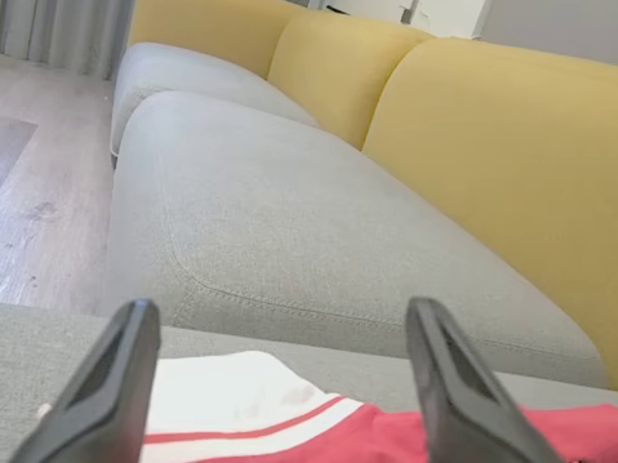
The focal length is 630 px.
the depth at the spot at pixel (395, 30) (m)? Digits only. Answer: 1.8
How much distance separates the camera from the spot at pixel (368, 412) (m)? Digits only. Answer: 0.3
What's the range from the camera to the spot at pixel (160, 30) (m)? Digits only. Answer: 2.7
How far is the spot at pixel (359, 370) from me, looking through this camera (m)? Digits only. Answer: 0.4
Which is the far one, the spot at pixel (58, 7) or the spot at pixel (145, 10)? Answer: spot at pixel (58, 7)
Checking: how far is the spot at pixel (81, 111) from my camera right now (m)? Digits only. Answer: 2.6
